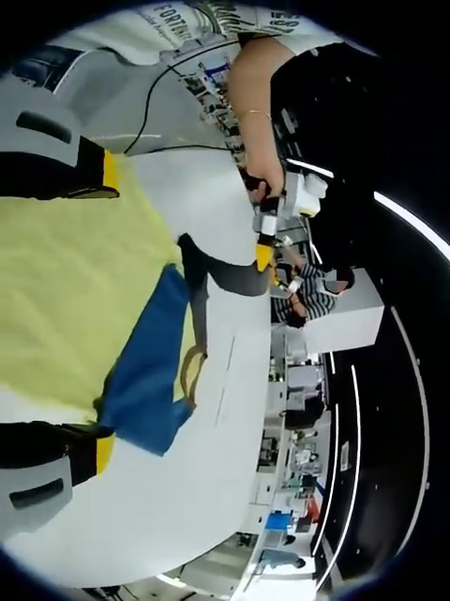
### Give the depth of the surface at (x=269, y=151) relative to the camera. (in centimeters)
23.3

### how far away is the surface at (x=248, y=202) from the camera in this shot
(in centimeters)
151.3

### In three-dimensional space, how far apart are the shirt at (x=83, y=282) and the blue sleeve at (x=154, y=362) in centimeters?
15.2

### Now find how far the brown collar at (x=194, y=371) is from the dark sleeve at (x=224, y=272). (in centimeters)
20.1

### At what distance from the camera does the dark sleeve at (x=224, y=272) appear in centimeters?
36.3

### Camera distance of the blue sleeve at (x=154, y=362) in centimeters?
28.0

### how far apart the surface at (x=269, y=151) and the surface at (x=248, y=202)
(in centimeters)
146.2

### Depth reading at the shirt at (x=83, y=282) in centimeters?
19.4

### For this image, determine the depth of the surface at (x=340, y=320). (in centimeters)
265.3

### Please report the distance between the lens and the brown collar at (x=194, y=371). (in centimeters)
38.3

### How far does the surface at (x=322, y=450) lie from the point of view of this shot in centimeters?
381.0

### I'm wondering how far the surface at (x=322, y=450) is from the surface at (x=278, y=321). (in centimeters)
513.8

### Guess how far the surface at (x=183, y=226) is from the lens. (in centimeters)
43.3

